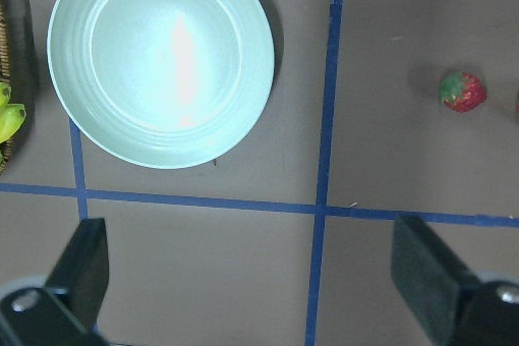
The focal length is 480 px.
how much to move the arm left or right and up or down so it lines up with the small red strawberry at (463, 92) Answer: right 17.8 cm; up 0.8 cm
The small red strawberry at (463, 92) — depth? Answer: approx. 37.1 cm
